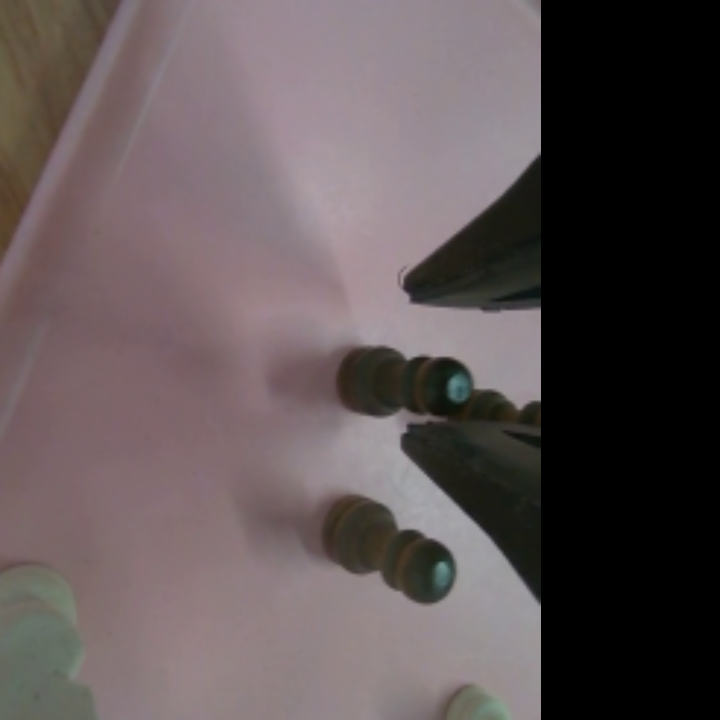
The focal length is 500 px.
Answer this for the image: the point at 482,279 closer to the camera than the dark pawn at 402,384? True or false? true
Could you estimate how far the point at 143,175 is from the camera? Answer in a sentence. The estimated depth of the point at 143,175 from the camera is 9.1 cm.
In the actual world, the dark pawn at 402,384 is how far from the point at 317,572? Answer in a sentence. Taking depth into account, the dark pawn at 402,384 and the point at 317,572 are 4.6 cm apart.
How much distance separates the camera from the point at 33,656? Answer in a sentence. Looking through the camera, the point at 33,656 is about 6.2 cm away.
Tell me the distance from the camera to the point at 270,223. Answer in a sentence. The photo places the point at 270,223 at a depth of 10.2 cm.
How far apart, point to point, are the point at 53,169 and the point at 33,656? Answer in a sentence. A string stretched from the point at 53,169 to the point at 33,656 would measure 7.2 cm.
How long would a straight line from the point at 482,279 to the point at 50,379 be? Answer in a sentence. A straight line from the point at 482,279 to the point at 50,379 would be 7.0 cm long.
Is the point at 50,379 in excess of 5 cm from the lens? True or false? true
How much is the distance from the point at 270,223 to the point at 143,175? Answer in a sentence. A straight line from the point at 270,223 to the point at 143,175 would be 2.6 cm long.
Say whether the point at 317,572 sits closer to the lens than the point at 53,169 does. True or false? false
